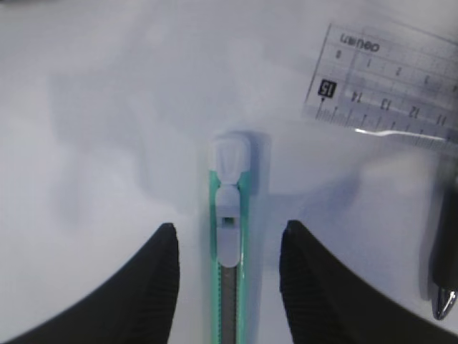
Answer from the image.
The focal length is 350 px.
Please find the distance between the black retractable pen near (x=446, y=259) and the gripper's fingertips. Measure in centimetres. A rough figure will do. 8 centimetres
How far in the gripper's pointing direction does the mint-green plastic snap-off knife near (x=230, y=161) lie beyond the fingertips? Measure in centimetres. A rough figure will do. 2 centimetres
